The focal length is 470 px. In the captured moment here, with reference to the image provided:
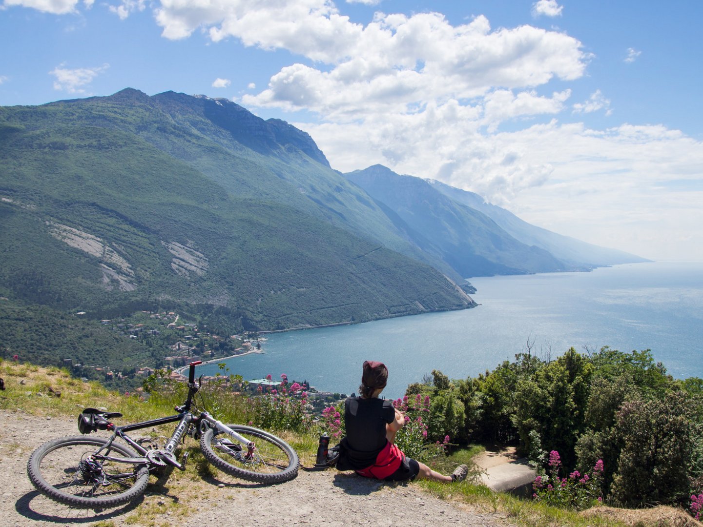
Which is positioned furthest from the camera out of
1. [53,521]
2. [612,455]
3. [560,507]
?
[612,455]

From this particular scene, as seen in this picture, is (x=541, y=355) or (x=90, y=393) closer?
(x=90, y=393)

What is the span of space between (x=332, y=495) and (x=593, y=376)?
44.7 ft

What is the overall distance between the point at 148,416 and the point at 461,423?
1013cm

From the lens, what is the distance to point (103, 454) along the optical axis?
4.64m

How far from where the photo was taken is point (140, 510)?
4.31m

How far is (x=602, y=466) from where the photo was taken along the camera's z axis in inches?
268

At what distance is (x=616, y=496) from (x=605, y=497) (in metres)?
0.75

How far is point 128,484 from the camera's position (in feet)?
14.9

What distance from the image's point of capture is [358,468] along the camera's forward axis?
5428 millimetres

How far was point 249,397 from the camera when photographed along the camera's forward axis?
843 centimetres

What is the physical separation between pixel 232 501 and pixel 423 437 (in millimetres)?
4298

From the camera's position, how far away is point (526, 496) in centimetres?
910

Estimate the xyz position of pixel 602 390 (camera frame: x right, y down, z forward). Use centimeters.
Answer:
(662, 335, 1235)

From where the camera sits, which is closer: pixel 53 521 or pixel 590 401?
pixel 53 521

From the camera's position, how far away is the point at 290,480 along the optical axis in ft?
17.3

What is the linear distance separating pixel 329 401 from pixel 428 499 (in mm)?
41777

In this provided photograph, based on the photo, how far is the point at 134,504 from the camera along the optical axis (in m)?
4.39

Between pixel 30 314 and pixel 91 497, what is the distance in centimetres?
8982

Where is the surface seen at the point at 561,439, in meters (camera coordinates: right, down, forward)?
(6.03, 5.06, 13.44)

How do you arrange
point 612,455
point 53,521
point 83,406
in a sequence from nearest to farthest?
point 53,521
point 83,406
point 612,455

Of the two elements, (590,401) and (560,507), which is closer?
(560,507)

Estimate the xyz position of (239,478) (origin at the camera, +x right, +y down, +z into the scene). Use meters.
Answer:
(-1.20, 2.33, 5.07)
